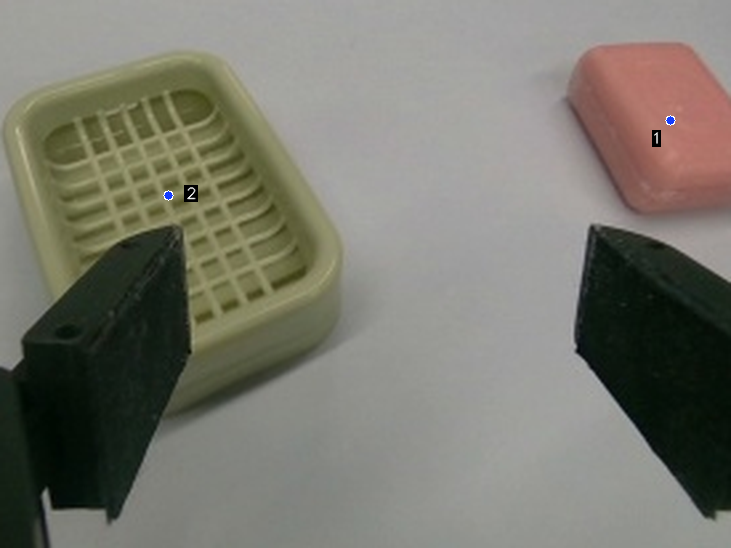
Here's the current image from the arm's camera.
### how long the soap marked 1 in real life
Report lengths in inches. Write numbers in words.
three inches

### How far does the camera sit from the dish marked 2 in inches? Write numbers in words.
eight inches

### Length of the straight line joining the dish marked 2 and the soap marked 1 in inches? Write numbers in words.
eight inches

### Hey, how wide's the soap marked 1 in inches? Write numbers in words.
two inches

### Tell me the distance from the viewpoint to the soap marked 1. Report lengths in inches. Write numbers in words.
nine inches

